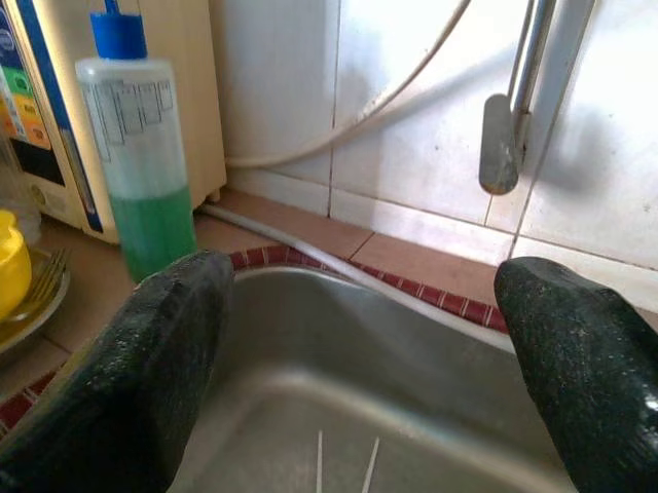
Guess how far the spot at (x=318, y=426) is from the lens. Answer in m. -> 0.410m
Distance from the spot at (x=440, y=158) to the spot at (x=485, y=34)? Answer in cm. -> 10.5cm
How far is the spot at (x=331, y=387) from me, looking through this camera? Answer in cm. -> 43.3cm
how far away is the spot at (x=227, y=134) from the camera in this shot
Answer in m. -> 0.477m
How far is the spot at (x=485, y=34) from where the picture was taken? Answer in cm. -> 31.6cm
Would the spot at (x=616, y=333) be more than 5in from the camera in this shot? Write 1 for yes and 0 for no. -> 0
